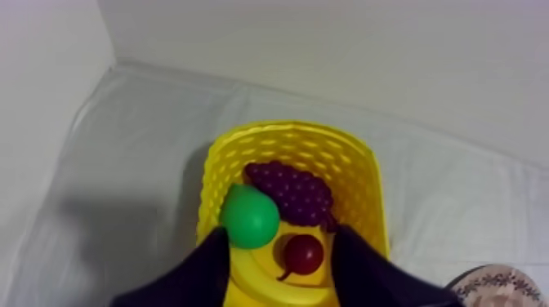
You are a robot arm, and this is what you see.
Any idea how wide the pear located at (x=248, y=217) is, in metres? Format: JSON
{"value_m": 0.069}

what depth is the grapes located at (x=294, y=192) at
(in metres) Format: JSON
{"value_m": 0.393}

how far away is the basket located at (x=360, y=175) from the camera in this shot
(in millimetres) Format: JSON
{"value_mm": 378}

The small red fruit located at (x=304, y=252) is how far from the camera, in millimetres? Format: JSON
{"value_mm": 365}

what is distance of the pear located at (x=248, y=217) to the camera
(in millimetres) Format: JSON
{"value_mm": 350}

